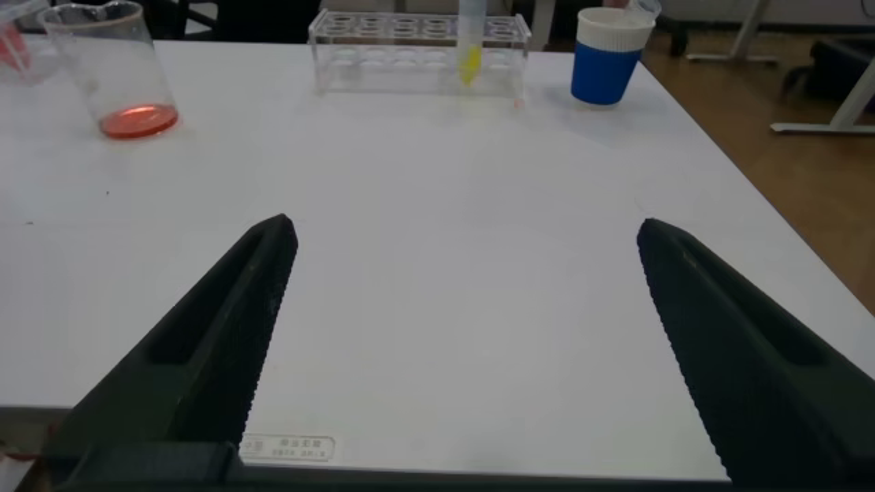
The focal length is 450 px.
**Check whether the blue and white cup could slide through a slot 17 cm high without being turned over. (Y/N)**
Y

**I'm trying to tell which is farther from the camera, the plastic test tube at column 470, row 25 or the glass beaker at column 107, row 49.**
the plastic test tube

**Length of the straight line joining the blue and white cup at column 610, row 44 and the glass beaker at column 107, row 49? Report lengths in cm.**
46.6 cm

